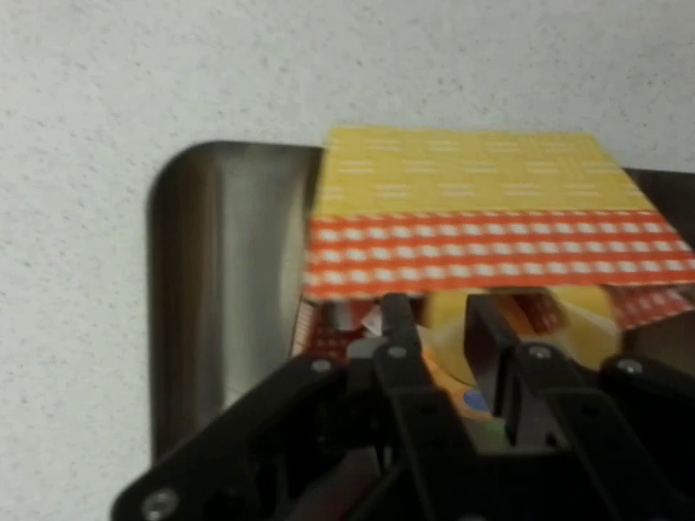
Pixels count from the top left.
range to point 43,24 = 27.1 cm.
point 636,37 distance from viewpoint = 30.9 cm.
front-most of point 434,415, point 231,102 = Point 434,415.
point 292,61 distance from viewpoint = 29.0 cm.
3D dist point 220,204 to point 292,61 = 9.0 cm.
